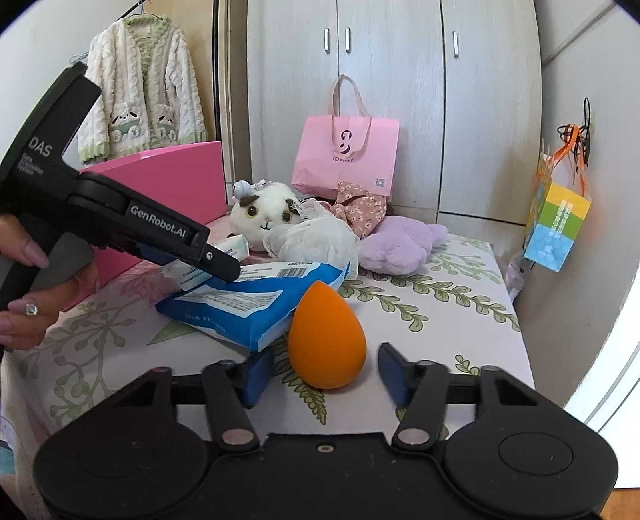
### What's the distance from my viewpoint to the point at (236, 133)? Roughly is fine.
46 in.

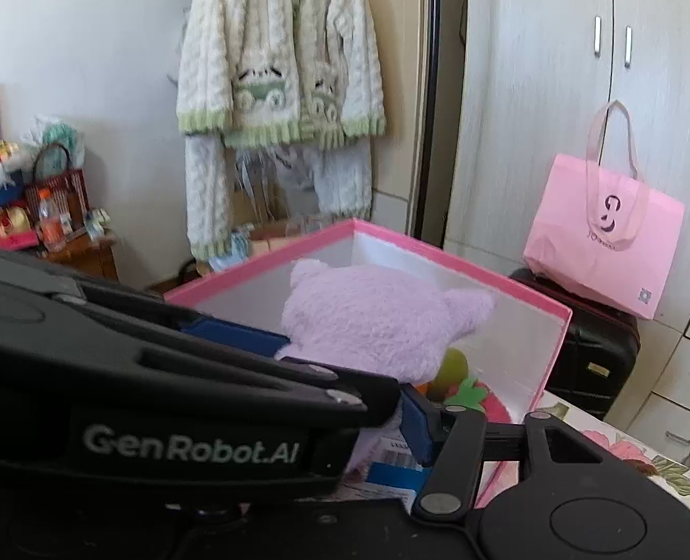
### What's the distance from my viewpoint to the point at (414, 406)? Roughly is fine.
4 in.

